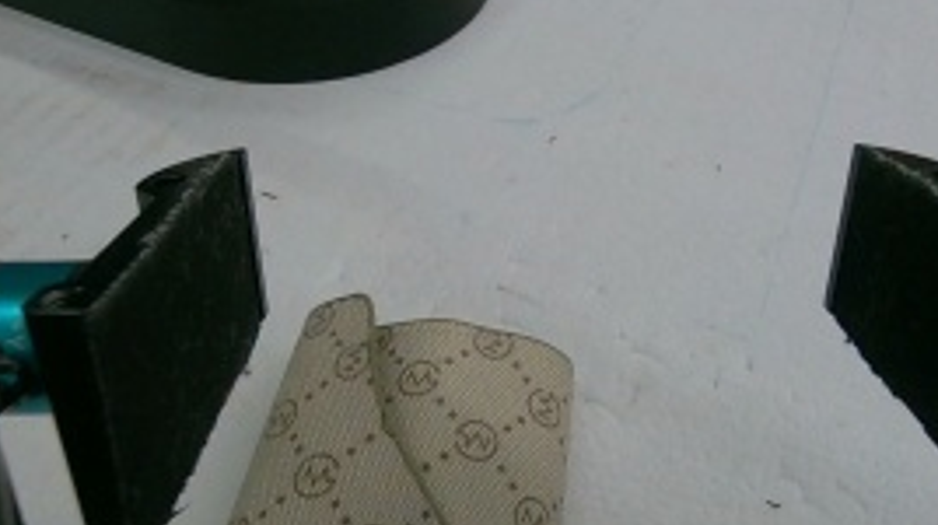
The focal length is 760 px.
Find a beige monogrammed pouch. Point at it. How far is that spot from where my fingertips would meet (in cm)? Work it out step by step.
Where the fingertips would meet: at (545, 278), depth ≈ 11.2 cm
Beige monogrammed pouch: at (407, 470), depth ≈ 13.7 cm
Forward = object depth - fingertip depth = 13.7 - 11.2 = 2.5 cm
Right of the fingertips ≈ -2.3 cm
Down from the fingertips ≈ 3.6 cm
Straight-line distance = √(forward² + right² + down²) = √(2.5² + (-2.3)² + 3.6²) = 4.9 cm
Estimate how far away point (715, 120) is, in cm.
25.3
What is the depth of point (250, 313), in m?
0.108
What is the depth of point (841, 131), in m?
0.249
